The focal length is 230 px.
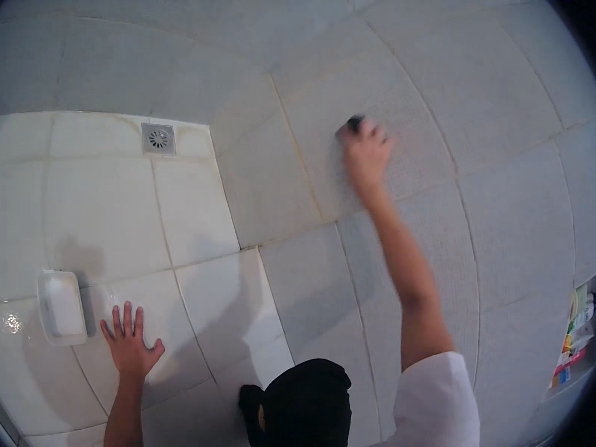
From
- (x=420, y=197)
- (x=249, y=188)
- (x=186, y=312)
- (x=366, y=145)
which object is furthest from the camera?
(x=249, y=188)

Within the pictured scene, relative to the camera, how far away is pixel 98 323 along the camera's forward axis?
0.29 meters

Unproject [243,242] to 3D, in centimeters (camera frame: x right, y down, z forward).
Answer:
(-16.0, 5.7, 66.0)

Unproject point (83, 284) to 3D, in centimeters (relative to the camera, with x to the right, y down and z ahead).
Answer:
(-42.9, 13.0, 29.6)

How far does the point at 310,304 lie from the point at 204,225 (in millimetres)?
368

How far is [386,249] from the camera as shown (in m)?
0.35

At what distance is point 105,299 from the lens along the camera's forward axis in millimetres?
325

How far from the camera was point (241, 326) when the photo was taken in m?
0.58

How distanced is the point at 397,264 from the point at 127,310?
527mm

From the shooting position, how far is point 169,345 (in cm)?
40.2

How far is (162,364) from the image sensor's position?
0.36 m

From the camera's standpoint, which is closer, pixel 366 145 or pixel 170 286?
pixel 366 145

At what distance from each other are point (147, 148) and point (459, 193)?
0.77 metres

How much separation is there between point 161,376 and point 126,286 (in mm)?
218

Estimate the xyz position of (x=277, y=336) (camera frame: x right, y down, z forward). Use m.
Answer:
(-0.058, 0.363, 0.667)

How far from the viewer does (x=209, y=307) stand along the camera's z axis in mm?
529

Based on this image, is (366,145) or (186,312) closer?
(366,145)

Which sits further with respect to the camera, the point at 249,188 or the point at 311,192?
the point at 249,188

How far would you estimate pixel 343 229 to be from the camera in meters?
0.56

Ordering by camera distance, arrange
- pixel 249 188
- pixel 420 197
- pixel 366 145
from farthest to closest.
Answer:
pixel 249 188 → pixel 420 197 → pixel 366 145

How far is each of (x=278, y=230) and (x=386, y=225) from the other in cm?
29.6

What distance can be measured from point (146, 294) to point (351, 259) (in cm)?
49.5

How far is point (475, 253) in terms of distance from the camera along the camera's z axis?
37.3cm
